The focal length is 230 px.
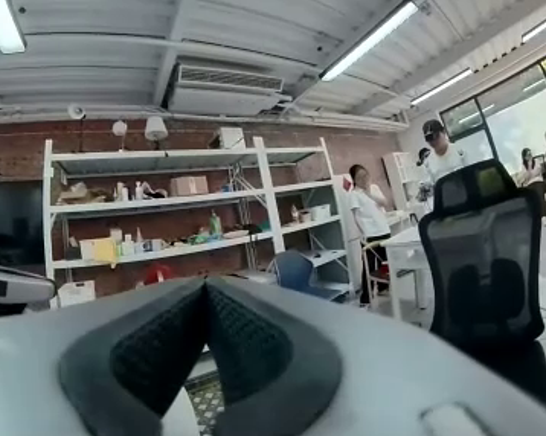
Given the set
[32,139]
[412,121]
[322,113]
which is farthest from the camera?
[412,121]

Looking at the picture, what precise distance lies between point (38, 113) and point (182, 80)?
5.360 ft

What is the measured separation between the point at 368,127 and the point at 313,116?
1.779 m

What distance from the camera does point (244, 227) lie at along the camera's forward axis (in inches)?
90.12

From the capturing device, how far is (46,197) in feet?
3.801

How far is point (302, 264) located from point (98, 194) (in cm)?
197.4

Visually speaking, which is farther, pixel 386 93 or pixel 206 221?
pixel 386 93

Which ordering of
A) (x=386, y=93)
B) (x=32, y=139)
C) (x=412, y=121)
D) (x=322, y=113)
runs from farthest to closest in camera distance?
(x=412, y=121) > (x=386, y=93) > (x=322, y=113) > (x=32, y=139)

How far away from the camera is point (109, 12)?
0.988 metres

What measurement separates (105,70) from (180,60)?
0.814 metres

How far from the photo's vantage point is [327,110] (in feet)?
13.437

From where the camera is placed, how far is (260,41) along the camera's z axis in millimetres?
1909

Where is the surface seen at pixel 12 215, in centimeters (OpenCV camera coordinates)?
(-200.9, 12.1, 111.8)

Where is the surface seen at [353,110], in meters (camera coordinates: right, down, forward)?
(1.687, -2.047, 4.331)

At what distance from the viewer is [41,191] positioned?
125.7 centimetres

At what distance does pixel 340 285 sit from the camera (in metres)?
2.898

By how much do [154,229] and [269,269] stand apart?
1235mm

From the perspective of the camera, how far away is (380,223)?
8.436 feet

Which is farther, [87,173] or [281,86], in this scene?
[281,86]

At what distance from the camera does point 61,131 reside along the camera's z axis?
5.353ft

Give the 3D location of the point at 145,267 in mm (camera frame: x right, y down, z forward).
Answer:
(-1215, 541, 2070)

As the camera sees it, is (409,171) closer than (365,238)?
No

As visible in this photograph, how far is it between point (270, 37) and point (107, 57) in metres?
1.660
